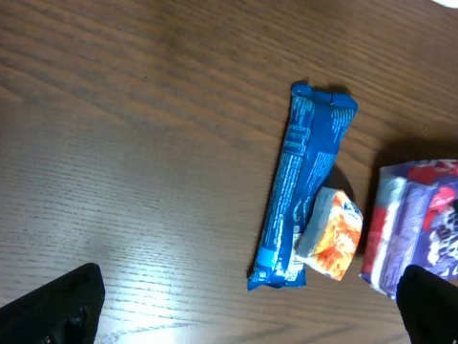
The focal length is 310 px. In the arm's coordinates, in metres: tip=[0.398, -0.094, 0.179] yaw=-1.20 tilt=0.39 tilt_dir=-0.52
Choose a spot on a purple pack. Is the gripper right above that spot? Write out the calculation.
Purple pack: pixel (419, 235)
Where the gripper would land: (181, 167)
Error right in the picture: about 0.207 m
Error up in the picture: about -0.062 m
Picture right, in the arm's axes = (cos(yaw), sin(yaw)) = (cos(-1.20), sin(-1.20)) = (0.362, -0.932)
Picture up, in the arm's axes = (-sin(yaw), cos(yaw)) = (0.932, 0.362)
Move = error right * picture right + error up * picture up = 0.207 * (0.362, -0.932) + (-0.062) * (0.932, 0.362) = (0.017, -0.215) m
Goal = tip + move = (0.398, -0.094) + (0.017, -0.215) = (0.415, -0.309) m
Length of the move = sqrt(0.017^2 + (-0.215)^2) = 0.216 m
Lined up (within 0.02 m)? 0.216 >= 0.02, so no
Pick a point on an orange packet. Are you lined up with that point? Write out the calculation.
Orange packet: pixel (332, 234)
Where the gripper would land: (181, 167)
Error right in the picture: about 0.123 m
Error up in the picture: about -0.058 m
Picture right, in the arm's axes = (cos(yaw), sin(yaw)) = (cos(-1.20), sin(-1.20)) = (0.362, -0.932)
Picture up, in the arm's axes = (-sin(yaw), cos(yaw)) = (0.932, 0.362)
Move = error right * picture right + error up * picture up = 0.123 * (0.362, -0.932) + (-0.058) * (0.932, 0.362) = (-0.010, -0.136) m
Goal = tip + move = (0.398, -0.094) + (-0.010, -0.136) = (0.388, -0.230) m
Length of the move = sqrt((-0.010)^2 + (-0.136)^2) = 0.136 m
Lined up (within 0.02 m)? 0.136 >= 0.02, so no
